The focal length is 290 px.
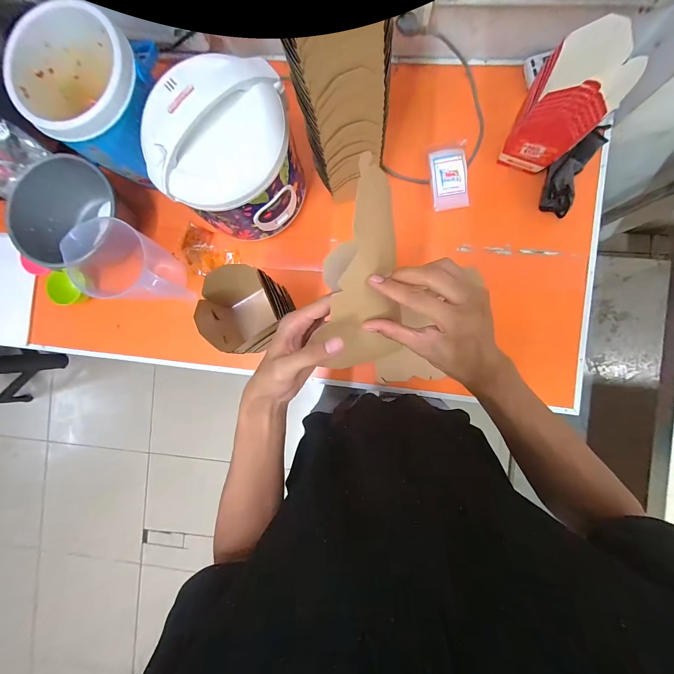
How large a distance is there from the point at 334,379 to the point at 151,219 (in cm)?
63.0

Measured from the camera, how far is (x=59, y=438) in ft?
5.321

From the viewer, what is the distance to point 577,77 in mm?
485

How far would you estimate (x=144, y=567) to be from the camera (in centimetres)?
153.7

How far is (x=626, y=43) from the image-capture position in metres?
0.431

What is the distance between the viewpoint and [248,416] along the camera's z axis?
342 millimetres

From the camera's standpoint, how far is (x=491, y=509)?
14.49 inches

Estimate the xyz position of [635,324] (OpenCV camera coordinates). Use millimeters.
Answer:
(1247, -53, 1213)

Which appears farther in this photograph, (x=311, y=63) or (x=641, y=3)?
(x=641, y=3)

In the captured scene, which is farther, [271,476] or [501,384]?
[271,476]

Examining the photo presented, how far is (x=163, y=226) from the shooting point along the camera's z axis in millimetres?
701

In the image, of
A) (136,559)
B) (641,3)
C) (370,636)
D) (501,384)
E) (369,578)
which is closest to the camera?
(501,384)

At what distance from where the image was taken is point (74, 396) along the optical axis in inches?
65.46

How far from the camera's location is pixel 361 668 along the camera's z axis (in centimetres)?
32.7

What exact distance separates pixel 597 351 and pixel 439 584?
1.320 meters

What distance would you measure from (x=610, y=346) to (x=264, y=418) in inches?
58.12

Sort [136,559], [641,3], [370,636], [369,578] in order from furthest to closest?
[136,559]
[641,3]
[369,578]
[370,636]

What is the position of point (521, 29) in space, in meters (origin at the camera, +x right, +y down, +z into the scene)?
(0.359, -0.598, 0.565)

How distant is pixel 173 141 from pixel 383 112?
328 mm

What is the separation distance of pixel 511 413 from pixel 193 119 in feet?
2.012

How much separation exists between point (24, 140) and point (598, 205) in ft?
3.954

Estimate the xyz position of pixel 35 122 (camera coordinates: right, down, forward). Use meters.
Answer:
(-0.504, -0.359, 0.487)

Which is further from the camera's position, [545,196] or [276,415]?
[545,196]
